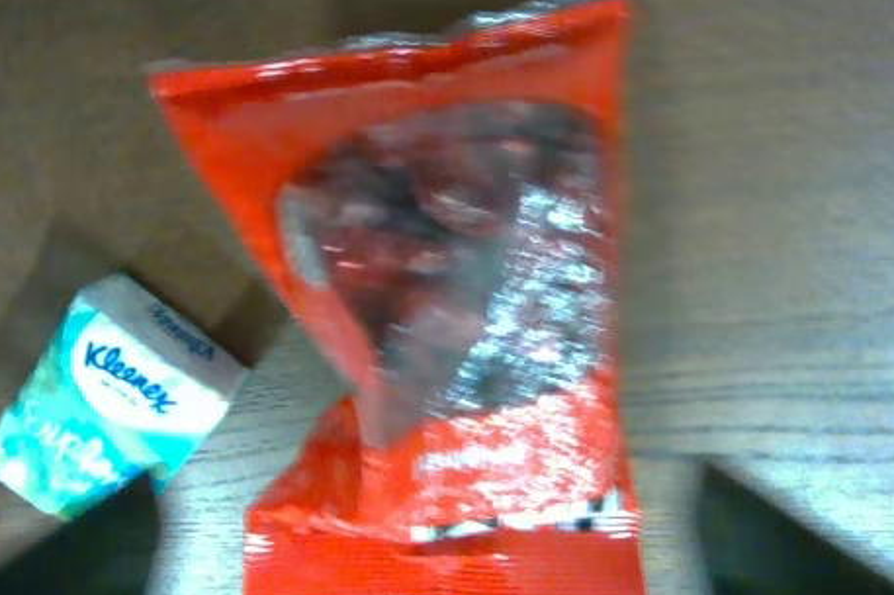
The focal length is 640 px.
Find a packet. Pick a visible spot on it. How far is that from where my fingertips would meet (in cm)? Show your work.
Where the fingertips would meet: pixel (425, 494), depth ≈ 9.5 cm
Packet: pixel (132, 384), depth ≈ 18.0 cm
Forward = object depth - fingertip depth = 18.0 - 9.5 = 8.5 cm
Right of the fingertips ≈ -8.4 cm
Down from the fingertips ≈ -0.1 cm
Distance = sqrt(forward^2 + right^2 + down^2) = sqrt(8.5^2 + (-8.4)^2 + (-0.1)^2) = 12.0 cm
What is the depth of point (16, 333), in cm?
21.3
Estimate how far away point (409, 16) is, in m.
0.17
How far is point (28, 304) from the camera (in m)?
0.21
